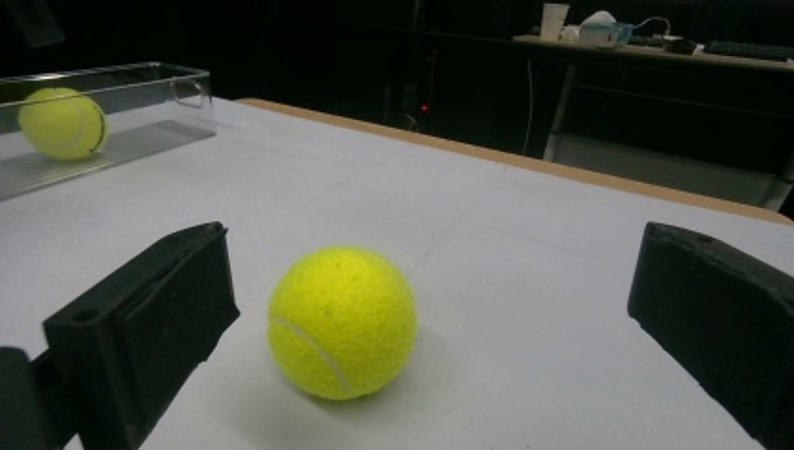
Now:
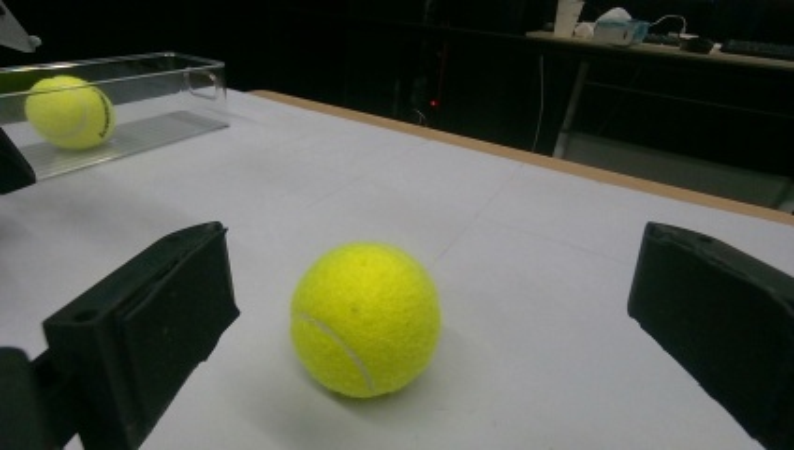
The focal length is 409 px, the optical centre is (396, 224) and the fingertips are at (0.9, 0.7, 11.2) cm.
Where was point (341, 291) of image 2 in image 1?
[315, 294]
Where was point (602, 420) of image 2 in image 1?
[585, 419]
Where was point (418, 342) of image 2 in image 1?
[392, 343]
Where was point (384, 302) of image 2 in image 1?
[358, 305]
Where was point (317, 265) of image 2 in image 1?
[293, 269]
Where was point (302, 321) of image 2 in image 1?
[278, 325]
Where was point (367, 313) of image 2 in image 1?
[340, 315]
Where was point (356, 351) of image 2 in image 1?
[330, 353]
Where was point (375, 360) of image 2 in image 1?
[349, 362]
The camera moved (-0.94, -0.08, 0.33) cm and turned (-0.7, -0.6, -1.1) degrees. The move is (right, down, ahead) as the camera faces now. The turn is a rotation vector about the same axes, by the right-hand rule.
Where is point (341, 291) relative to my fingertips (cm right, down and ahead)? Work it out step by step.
Same point in image 1: (315, 294)
Lens distortion: small
Without the rotation = (315, 294) rotated by (0.7, 0.6, 1.1) degrees = (318, 287)
Parallax in x = 318 - 341 = -23 px
Pixels from centre = 318 - 396 = -78 px
Depth = (focal length * move right - pixels from centre * move ahead) / parallax = (409 * (-0.94) - (-78) * 0.33) / (-23) = (-384.46 - (-25.74)) / (-23) = -358.72 / (-23) = 15.6 cm
Right of the camera = (x - centre x) * depth / focal length = (341 - 396) * 15.6 / 409 = -2.1 cm
Down from the camera = (y - centre y) * depth / focal length = (291 - 224) * 15.6 / 409 = 2.6 cm
From the fingertips = (right, down, depth) - fingertips = (-2.1, 2.6, 15.6) - (0.9, 0.7, 11.2) = (-3.0, 1.9, 4.4) cm
Is that point where the fingertips would close? no
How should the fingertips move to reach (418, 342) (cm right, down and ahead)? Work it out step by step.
Same point in image 1: (392, 343)
Lens distortion: small
Without the rotation = (392, 343) rotated by (0.7, 0.6, 1.1) degrees = (394, 338)
Parallax in x = 394 - 418 = -24 px
Pixels from centre = 394 - 396 = -2 px
Depth = (focal length * move right - pixels from centre * move ahead) / parallax = (409 * (-0.94) - (-2) * 0.33) / (-24) = (-384.46 - (-0.66)) / (-24) = -383.8 / (-24) = 16.0 cm
Right of the camera = (x - centre x) * depth / focal length = (418 - 396) * 16.0 / 409 = 0.9 cm
Down from the camera = (y - centre y) * depth / focal length = (342 - 224) * 16.0 / 409 = 4.6 cm
From the fingertips = (right, down, depth) - fingertips = (0.9, 4.6, 16.0) - (0.9, 0.7, 11.2) = (0.0, 3.9, 4.8) cm
Is that point where the fingertips would close? no
